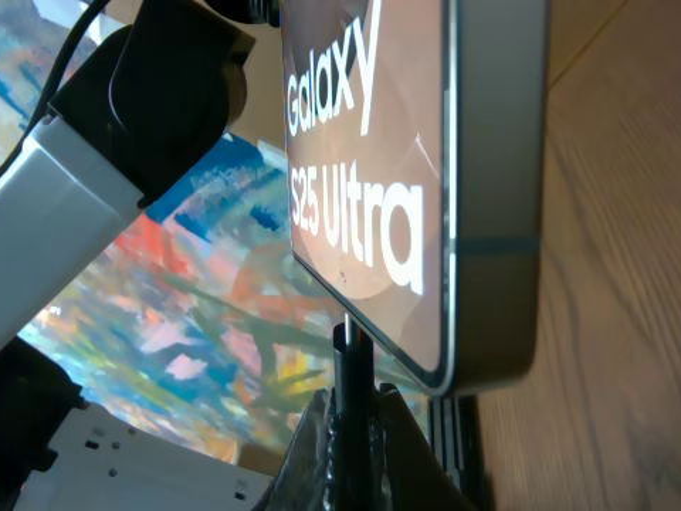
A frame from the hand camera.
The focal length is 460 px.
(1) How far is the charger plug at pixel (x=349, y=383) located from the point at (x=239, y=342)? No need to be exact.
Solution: about 1161 mm
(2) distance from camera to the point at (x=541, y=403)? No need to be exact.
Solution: about 415 mm
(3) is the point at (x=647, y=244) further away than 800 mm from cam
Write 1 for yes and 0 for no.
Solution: 0
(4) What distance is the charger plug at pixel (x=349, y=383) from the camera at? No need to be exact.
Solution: about 88 mm
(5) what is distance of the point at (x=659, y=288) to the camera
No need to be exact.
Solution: about 352 mm
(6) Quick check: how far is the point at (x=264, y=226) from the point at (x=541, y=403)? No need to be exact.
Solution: about 628 mm
